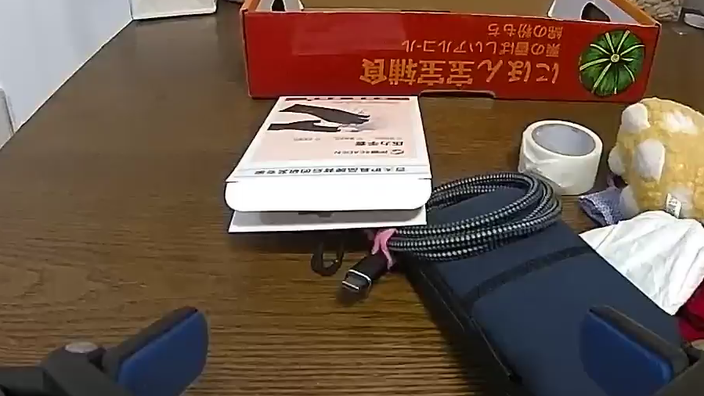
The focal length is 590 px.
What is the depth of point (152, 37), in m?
0.569
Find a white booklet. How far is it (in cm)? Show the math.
Position in the image: (326, 163)
Edges: (238, 164), (427, 160)
Apparent span = sqrt((427 - 238)^2 + (164 - 160)^2) = 189 px
Actual span ≈ 9.4 cm
Depth = focal length * actual span / apparent span = 590 * 9.4 / 189 = 29.3 cm
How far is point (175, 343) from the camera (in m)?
0.115
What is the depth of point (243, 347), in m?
0.237
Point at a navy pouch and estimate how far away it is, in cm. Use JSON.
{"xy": [514, 307], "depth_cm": 21.5}
